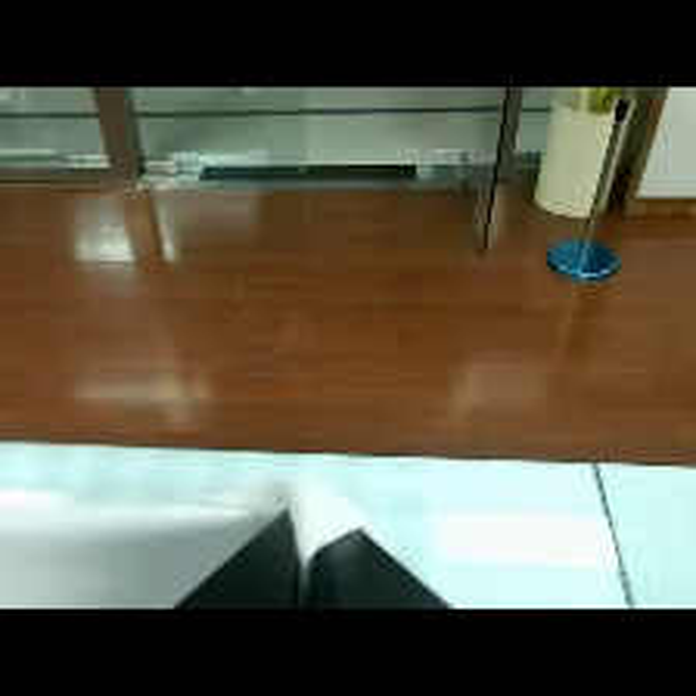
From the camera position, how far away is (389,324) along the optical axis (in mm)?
1100

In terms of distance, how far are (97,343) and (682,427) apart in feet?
2.729

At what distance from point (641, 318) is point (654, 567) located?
1.662ft

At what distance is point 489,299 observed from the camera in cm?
113.5

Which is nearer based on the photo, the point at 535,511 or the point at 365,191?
the point at 535,511

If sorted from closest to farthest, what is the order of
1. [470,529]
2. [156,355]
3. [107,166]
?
[470,529], [156,355], [107,166]

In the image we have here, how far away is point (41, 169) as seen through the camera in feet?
4.868

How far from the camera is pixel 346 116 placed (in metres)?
1.375

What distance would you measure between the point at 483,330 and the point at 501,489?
1.177ft

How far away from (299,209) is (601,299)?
1.863 ft

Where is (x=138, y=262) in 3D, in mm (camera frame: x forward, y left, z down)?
(1251, 288, -218)

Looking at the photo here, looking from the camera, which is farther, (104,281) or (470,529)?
(104,281)

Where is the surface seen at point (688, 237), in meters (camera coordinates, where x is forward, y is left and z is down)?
(1.249, -0.673, -0.260)

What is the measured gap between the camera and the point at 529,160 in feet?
4.591

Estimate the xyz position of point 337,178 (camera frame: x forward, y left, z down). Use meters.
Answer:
(1.448, -0.071, -0.424)

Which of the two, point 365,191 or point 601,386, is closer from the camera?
point 601,386

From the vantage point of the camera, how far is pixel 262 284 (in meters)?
1.190

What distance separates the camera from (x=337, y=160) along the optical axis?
143.9 cm

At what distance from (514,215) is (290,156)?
0.459m

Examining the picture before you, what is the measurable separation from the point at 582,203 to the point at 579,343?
328mm

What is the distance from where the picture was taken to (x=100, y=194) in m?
1.431

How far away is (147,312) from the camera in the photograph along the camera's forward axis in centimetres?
114.7

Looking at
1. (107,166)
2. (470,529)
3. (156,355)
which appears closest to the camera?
(470,529)
